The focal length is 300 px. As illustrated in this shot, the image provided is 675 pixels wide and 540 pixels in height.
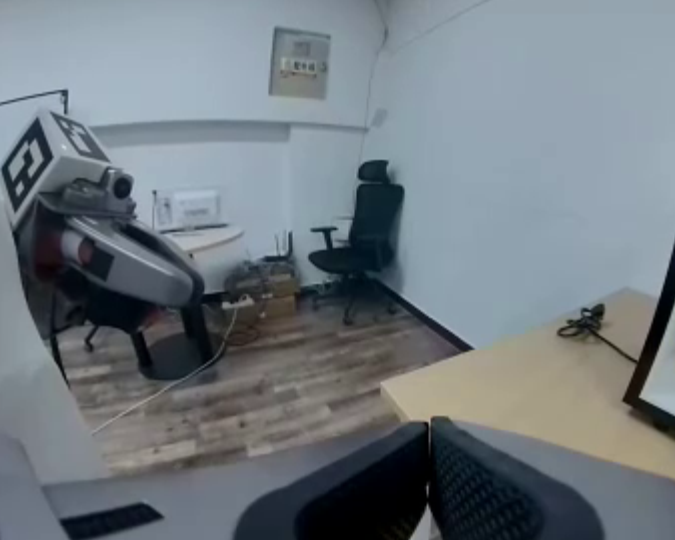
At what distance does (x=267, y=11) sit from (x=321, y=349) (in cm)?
263.9

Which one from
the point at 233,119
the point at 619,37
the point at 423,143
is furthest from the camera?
the point at 233,119

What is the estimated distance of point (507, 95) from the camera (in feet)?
4.021

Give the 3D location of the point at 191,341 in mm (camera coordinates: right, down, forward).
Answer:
(-1023, 477, 2099)

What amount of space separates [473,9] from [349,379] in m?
2.293

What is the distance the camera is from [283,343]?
6.758 ft

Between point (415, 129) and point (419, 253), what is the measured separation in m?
0.910

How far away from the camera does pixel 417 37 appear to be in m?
1.882

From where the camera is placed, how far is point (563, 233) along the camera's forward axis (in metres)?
1.028

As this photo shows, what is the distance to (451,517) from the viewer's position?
8.0cm

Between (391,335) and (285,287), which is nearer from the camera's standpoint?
(391,335)

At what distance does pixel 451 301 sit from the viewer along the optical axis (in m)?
1.844

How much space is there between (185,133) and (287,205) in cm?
98.7

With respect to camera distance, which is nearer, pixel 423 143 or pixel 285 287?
pixel 423 143

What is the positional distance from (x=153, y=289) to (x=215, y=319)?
235.3 centimetres

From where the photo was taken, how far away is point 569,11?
807 mm

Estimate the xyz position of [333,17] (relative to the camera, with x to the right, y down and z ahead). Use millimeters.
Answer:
(-168, -2175, 2243)

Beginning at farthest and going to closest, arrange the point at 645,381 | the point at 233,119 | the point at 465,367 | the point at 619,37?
the point at 233,119 > the point at 619,37 > the point at 465,367 > the point at 645,381

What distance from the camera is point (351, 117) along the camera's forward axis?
2.562 meters

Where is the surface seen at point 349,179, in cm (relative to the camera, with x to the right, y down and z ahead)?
(8.8, -82.7, 273.3)

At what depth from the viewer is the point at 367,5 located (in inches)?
89.40

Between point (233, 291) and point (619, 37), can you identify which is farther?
point (233, 291)

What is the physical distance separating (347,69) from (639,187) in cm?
247.6
